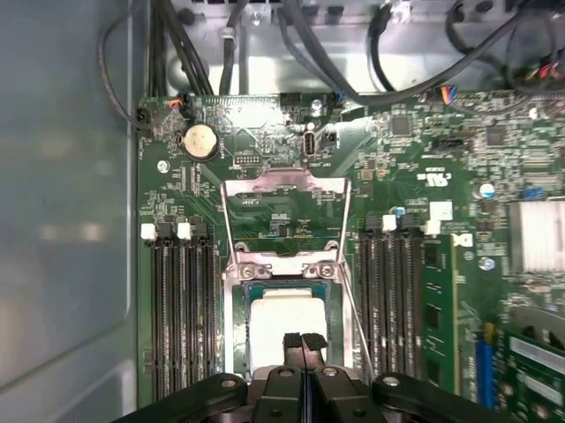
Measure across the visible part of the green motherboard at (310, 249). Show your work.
True size ≈ 22.7 cm
Edges: (138, 250), (517, 248)
Apparent size = √((517 - 138)² + (250 - 248)²) = 379 px
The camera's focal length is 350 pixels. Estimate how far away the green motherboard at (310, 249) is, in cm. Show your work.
Distance = focal length × true size / apparent size = 350 × 22.7 / 379 = 21.0 cm
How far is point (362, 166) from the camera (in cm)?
21.4
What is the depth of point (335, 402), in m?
0.094
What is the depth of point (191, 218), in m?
0.212
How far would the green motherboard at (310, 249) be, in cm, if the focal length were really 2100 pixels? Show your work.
Distance = focal length × true size / apparent size = 2100 × 22.7 / 379 = 125.8 cm
